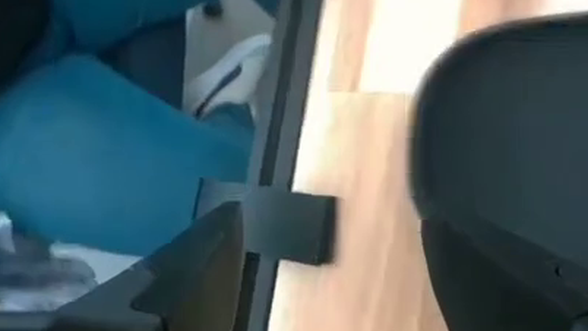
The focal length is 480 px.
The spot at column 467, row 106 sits 136 mm from the camera.
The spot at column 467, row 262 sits 86 mm from the camera.
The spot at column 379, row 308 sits 165 mm from the camera.
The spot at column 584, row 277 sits 71 mm from the camera.
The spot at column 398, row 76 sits 177 mm from the camera.
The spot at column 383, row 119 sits 176 mm from the camera.
